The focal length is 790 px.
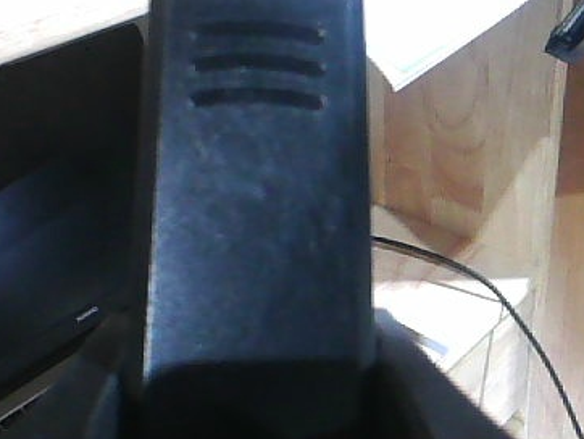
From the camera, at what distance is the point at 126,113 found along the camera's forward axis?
65.0 cm

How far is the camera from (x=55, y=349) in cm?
61.4

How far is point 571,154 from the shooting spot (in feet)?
2.47

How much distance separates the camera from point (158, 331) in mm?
94

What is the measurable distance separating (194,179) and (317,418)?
3.4 centimetres

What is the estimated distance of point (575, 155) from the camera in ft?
2.47

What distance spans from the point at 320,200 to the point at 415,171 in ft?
2.13

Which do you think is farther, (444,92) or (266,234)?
(444,92)

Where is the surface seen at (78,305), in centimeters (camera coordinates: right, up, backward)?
(-16.7, -6.7, -62.8)

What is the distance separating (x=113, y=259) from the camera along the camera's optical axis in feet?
2.12

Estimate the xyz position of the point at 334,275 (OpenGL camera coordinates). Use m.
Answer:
(0.005, -0.007, -0.099)

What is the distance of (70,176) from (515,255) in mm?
377

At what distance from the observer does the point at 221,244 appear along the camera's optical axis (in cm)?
9.9

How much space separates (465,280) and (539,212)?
0.266 feet

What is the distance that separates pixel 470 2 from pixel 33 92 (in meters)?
0.35

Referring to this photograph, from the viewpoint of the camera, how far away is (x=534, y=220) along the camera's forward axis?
0.67m

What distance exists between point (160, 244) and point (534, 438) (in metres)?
0.77

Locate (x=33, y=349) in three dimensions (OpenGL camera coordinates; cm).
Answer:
(-19.4, -9.7, -60.3)

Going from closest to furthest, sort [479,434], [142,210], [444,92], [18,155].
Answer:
[479,434] → [142,210] → [18,155] → [444,92]

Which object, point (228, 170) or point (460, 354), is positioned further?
point (460, 354)

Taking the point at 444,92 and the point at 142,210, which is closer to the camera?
the point at 142,210

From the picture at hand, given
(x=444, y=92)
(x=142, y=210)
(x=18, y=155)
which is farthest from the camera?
(x=444, y=92)

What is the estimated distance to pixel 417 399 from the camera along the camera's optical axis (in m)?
0.09
